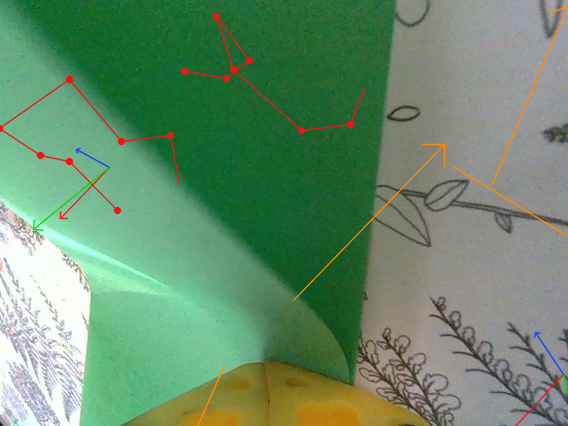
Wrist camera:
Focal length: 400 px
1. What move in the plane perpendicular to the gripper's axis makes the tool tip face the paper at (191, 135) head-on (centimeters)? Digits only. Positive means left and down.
+1.5, -5.6
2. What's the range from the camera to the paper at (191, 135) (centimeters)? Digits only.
7.4
